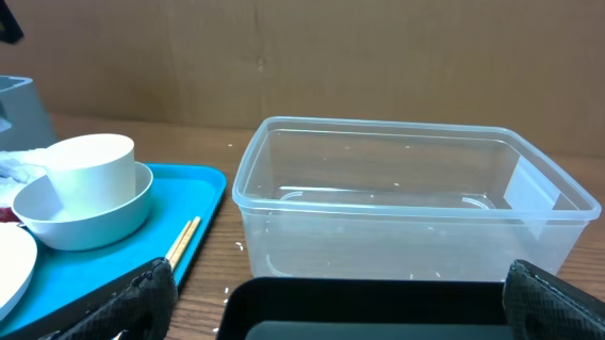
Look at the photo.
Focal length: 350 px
The black tray @ (352, 285) stays where it is. Does the teal tray @ (160, 216) need to be moved left or right to reach it?
(A) right
(B) left
=> A
I'm trying to figure out the layout here. Is the white cup @ (91, 165) on the left or the right of the black tray @ (352, 285) in the photo?
(A) left
(B) right
=> A
As pictured, is the bowl @ (81, 222) to the right or the left of the gripper fingers?
(A) left
(B) right
=> A
If the robot picked up the bowl @ (81, 222), which way would it have to carry it in the image to reach the white cup @ (91, 165), down or up?
(A) up
(B) down
=> A
Looking from the teal tray @ (160, 216) in the image, is the black tray @ (352, 285) up or down?
(A) down
(B) up
=> A
Would going 300 mm forward leave the gripper's fingertips short of the bowl @ (81, 222)?
(A) Yes
(B) No
=> B
